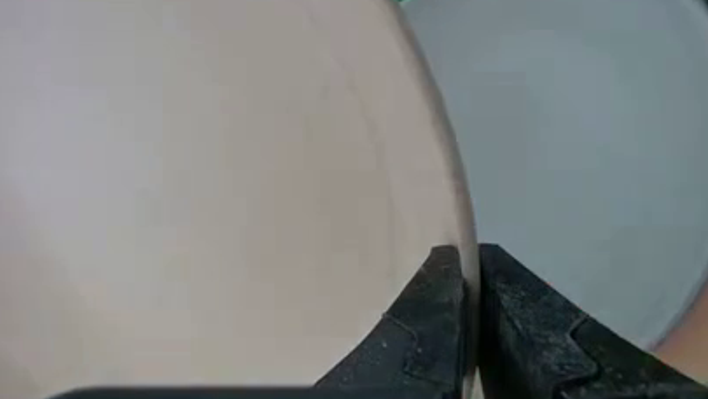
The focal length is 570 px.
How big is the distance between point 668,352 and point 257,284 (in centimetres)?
15.6

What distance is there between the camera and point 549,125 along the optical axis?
0.802 feet

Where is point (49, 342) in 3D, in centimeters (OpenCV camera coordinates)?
(-9.2, 4.3, 18.4)

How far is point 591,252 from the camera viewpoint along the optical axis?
0.220m

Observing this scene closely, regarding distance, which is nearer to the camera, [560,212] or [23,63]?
[23,63]

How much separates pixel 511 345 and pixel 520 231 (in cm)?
18.0

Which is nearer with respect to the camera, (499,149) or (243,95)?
(243,95)

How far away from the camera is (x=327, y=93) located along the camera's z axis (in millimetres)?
117

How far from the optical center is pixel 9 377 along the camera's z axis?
0.607ft

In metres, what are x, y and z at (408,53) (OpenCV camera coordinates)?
(0.009, -0.024, 0.091)

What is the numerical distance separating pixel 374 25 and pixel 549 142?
171 millimetres

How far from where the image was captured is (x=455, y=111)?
0.921ft

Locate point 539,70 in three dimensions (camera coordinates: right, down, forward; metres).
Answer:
(0.084, -0.058, 0.247)

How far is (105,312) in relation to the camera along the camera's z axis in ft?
0.591

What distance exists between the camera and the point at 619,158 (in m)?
0.216

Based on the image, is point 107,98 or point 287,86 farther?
point 107,98

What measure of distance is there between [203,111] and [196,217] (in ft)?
0.101

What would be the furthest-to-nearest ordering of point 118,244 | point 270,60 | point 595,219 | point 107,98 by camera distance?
point 595,219
point 118,244
point 107,98
point 270,60

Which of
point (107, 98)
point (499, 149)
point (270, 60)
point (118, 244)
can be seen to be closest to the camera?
point (270, 60)

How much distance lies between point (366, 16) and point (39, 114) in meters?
0.110

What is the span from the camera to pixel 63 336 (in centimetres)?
18.3

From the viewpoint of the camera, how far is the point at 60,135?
163 mm
